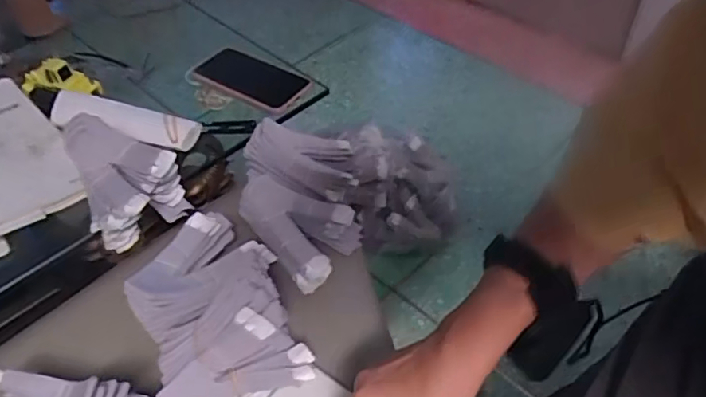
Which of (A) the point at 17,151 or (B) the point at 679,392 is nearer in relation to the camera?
(B) the point at 679,392

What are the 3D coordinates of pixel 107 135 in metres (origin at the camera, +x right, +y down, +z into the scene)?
(-0.254, -0.065, 0.552)

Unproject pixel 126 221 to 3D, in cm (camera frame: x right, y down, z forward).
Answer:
(-21.7, 2.2, 51.2)

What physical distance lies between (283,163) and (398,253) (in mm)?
514

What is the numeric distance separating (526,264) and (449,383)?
0.105m

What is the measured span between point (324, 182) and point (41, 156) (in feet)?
1.138

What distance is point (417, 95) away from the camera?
60.22 inches

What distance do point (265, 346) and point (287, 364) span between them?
0.026 meters

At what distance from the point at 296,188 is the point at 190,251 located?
0.139 meters

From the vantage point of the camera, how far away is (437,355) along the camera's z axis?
0.368m

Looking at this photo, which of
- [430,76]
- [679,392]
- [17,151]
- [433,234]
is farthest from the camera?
[430,76]

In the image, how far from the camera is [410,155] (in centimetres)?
105.7

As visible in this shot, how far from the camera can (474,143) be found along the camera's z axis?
138.6 centimetres

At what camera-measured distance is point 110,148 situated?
1.811 feet

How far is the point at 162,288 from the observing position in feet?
1.573

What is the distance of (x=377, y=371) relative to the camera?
38.7 cm

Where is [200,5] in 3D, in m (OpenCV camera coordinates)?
(-0.743, -0.941, 2.606)

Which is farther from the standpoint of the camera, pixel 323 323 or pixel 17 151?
pixel 17 151

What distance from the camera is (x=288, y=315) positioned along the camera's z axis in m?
0.530

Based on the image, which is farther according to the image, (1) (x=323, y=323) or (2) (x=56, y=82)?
(2) (x=56, y=82)

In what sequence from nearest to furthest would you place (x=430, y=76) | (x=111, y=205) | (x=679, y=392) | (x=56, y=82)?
(x=679, y=392), (x=111, y=205), (x=56, y=82), (x=430, y=76)

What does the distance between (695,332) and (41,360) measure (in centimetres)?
58.9

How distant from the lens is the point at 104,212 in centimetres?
51.8
